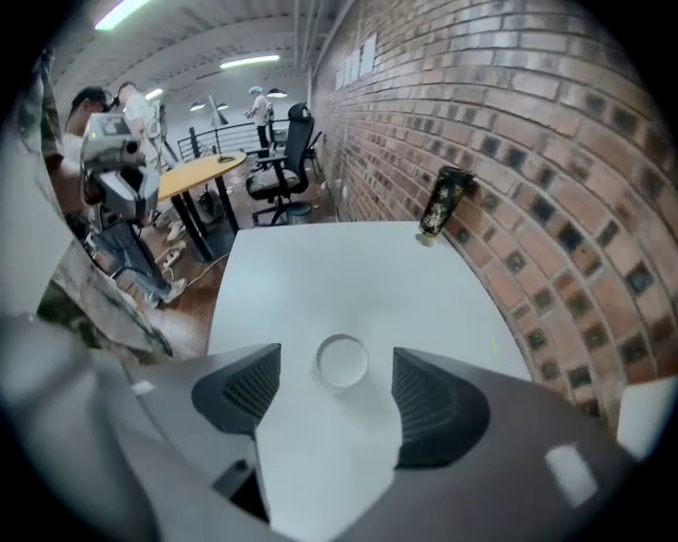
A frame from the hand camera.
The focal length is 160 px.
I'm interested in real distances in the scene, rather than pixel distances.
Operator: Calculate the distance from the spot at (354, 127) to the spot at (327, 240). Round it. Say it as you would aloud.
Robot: one hundred twenty-five centimetres
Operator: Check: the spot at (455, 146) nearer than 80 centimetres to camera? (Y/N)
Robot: Y
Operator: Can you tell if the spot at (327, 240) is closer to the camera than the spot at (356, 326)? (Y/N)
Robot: N
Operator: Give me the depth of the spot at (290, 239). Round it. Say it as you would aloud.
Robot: thirty-eight centimetres
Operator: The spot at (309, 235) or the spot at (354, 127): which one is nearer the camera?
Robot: the spot at (309, 235)
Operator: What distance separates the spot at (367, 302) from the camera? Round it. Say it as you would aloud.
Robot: twenty-nine centimetres
